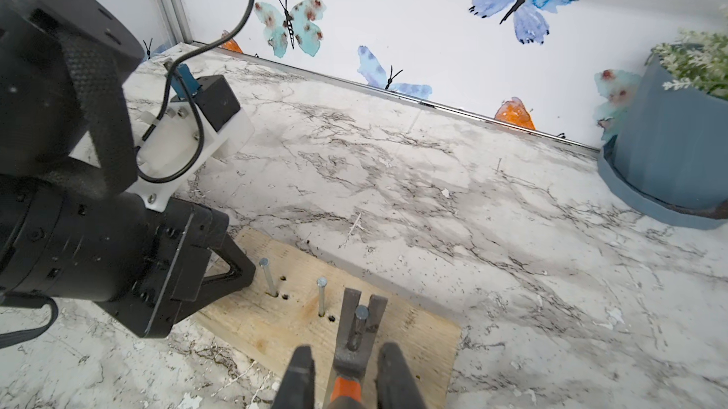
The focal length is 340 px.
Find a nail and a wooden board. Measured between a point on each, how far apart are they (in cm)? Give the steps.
Nail: pixel (263, 263), depth ≈ 24.7 cm
Wooden board: pixel (260, 323), depth ≈ 24.6 cm
Offset across the image ≈ 4.1 cm
Depth offset = 24.7 - 24.6 = 0.1 cm
Straight-line distance = sqrt(offset across the image^2 + depth offset^2) = sqrt(4.1^2 + 0.1^2) = 4.1 cm
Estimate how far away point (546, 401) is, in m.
0.247
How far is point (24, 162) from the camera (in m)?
0.114
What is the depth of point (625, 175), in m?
0.382
